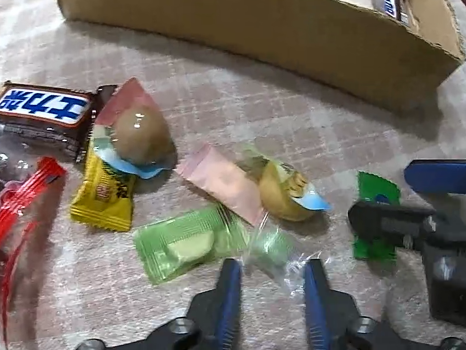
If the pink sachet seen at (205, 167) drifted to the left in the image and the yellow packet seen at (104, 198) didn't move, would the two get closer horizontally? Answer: yes
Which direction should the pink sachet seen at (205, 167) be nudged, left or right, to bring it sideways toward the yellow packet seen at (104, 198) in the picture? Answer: left
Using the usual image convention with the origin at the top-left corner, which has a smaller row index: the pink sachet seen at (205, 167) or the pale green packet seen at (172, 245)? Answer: the pink sachet
